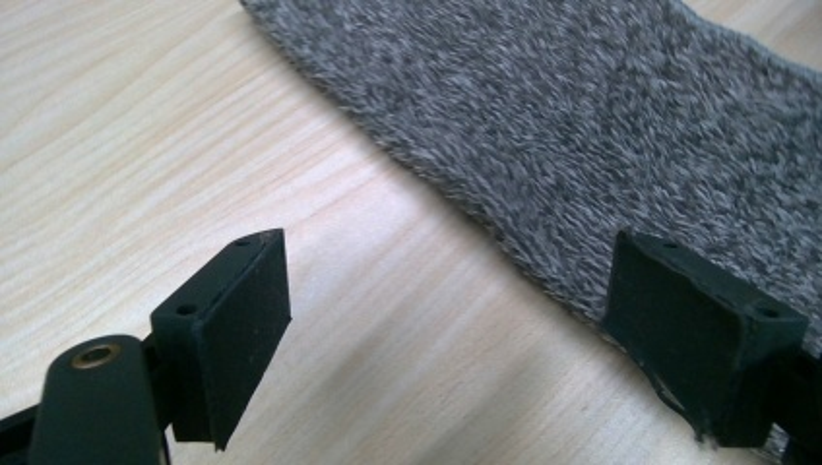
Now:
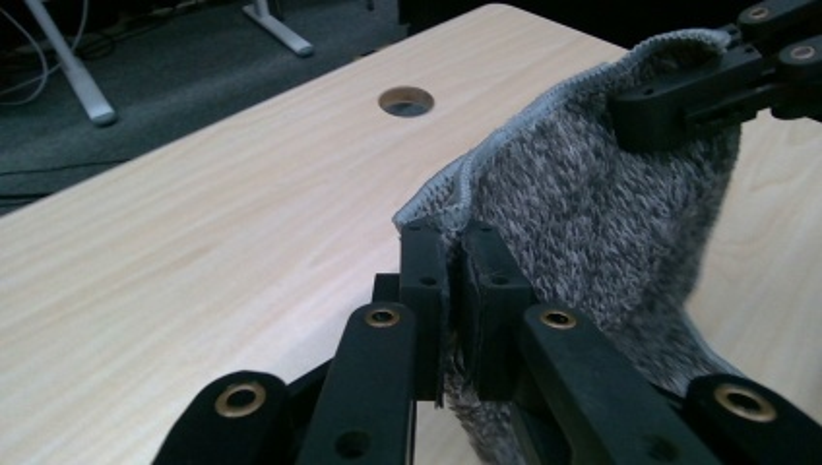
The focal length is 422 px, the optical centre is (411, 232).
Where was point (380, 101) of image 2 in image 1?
out of view
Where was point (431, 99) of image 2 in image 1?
out of view
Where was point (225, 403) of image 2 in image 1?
on the gripper
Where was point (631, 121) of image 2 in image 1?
moved
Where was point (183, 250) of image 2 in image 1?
out of view
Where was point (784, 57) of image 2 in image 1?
moved
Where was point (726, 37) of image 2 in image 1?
moved
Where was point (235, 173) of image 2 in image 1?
out of view
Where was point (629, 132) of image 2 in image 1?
moved
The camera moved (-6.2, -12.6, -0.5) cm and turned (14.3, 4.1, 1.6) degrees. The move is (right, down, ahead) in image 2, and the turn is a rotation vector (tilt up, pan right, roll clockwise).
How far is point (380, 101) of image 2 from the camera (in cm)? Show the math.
Match in image 1: out of view, so can't triangulate
Depth by eye ≈ 38.4 cm
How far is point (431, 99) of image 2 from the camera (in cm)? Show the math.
Match in image 1: out of view, so can't triangulate
Depth by eye ≈ 38.5 cm
